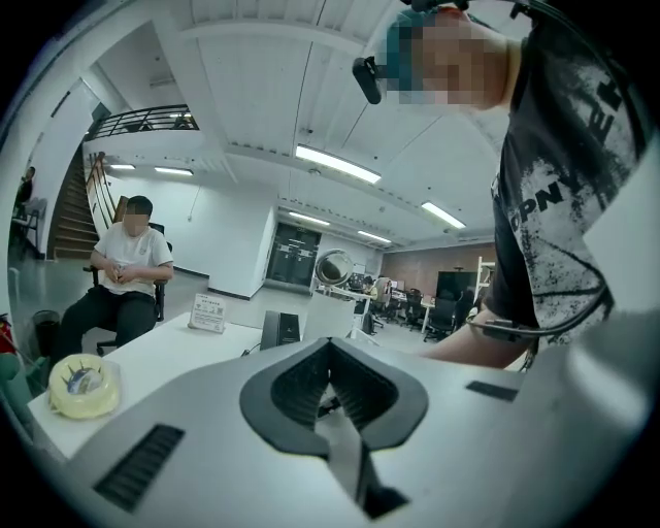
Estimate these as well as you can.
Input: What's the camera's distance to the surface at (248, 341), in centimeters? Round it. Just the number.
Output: 45
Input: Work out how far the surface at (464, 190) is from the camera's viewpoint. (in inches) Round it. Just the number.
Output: 80
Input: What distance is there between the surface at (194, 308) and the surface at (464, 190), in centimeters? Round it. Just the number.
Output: 350
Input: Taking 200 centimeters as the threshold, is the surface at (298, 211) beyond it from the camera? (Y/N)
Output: Y
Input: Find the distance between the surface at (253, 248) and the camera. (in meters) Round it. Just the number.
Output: 3.40
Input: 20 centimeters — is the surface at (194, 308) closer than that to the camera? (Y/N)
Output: N
